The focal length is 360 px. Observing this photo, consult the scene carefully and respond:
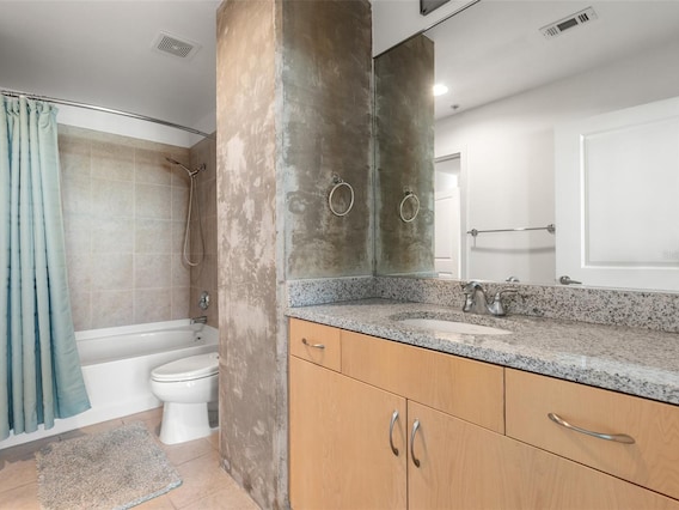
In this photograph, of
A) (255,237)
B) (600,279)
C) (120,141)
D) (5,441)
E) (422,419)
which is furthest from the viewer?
(120,141)

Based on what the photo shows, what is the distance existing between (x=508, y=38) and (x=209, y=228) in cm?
263

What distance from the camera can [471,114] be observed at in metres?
1.53

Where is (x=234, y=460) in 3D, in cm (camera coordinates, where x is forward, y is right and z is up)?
(173, -52, -101)

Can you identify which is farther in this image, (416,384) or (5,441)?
(5,441)

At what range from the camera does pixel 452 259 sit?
1.56 meters

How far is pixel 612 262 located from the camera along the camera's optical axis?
3.78ft

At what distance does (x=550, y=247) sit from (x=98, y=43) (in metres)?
2.65

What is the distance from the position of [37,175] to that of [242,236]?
1.40 metres

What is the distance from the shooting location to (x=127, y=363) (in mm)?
2451

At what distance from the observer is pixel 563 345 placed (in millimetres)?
852

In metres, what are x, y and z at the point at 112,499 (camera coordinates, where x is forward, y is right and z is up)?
(1.55, -1.02, -1.10)

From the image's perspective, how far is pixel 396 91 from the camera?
1.77 meters

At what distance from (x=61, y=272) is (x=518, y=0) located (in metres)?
2.66

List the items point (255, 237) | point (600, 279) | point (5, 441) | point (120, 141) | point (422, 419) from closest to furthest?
point (422, 419)
point (600, 279)
point (255, 237)
point (5, 441)
point (120, 141)

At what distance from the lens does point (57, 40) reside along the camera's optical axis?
203 centimetres

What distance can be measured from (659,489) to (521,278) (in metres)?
0.80

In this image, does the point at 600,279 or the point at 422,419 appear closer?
the point at 422,419

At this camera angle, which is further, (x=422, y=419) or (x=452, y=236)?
(x=452, y=236)

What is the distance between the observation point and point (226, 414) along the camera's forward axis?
1.79 meters

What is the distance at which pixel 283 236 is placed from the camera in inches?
56.7

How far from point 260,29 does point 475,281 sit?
1394 mm

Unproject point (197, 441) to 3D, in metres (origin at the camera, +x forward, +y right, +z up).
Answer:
(2.12, -0.86, -1.13)
